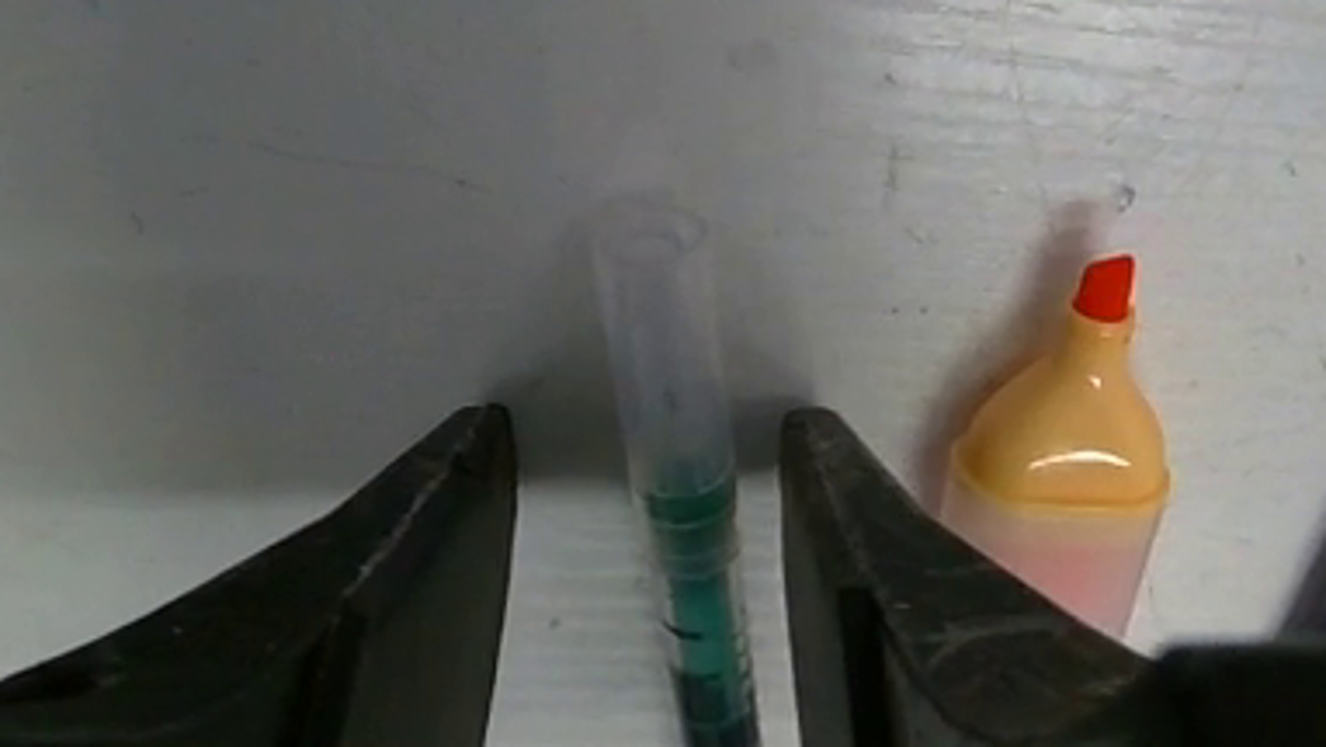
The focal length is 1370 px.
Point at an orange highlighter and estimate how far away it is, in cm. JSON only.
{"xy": [1060, 484], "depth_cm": 14.1}
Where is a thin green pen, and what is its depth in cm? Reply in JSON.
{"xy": [654, 248], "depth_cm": 13.8}
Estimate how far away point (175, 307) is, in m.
0.14
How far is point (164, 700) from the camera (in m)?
0.07
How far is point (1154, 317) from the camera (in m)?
0.14
